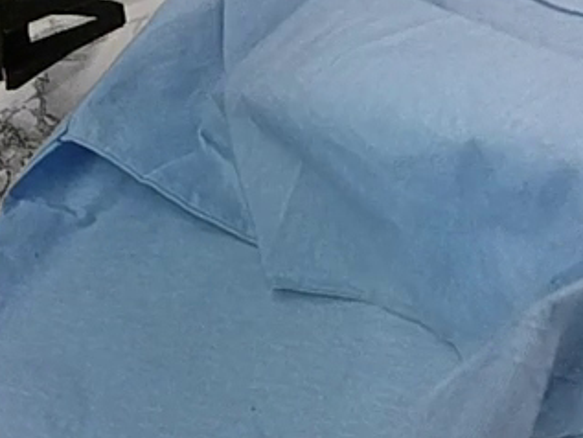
The distance between the camera and the spot at column 221, row 240 comes out to 31.0 centimeters.
The distance between the camera and the spot at column 256, row 161 comes out to 27.3 centimeters.
The distance between the camera and the spot at column 258, row 332 comes out to 28.1 centimeters.
